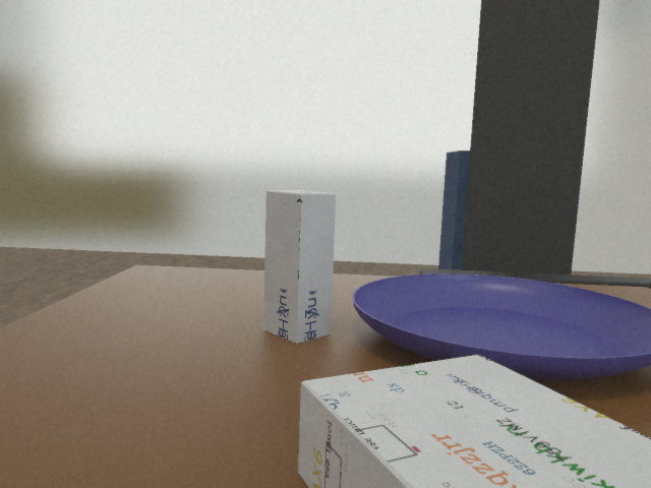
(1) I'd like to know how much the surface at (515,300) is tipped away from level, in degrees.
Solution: Approx. 31°.
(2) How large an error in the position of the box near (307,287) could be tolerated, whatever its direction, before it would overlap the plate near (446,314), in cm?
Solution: Approx. 1.3 cm.
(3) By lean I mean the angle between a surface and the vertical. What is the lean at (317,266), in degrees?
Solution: Approx. 0°.
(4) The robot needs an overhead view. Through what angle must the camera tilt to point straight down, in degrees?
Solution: Approx. 82°.
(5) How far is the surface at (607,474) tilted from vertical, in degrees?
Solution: Approx. 90°.
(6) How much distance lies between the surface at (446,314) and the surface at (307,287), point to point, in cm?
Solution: Approx. 12.1 cm.
